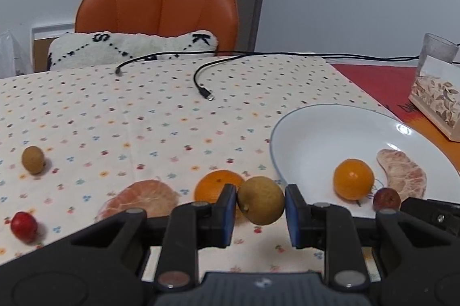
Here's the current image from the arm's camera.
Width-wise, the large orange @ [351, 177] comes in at 0.038m.
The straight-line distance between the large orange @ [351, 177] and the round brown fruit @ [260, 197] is 0.136m.
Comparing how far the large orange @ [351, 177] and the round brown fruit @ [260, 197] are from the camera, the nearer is the round brown fruit.
